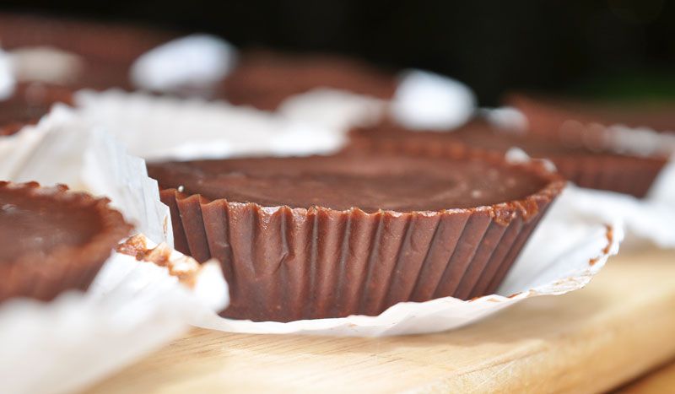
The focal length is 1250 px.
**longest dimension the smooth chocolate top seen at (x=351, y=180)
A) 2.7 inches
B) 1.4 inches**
A)

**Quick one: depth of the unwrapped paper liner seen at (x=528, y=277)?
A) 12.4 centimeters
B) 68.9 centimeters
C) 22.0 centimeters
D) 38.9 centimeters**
C)

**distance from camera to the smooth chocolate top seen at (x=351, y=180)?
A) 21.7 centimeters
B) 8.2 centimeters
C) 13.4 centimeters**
A)

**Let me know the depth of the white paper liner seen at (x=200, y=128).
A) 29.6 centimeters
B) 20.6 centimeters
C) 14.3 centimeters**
A)

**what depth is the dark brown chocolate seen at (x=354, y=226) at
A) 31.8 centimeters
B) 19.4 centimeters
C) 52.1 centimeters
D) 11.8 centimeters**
B)

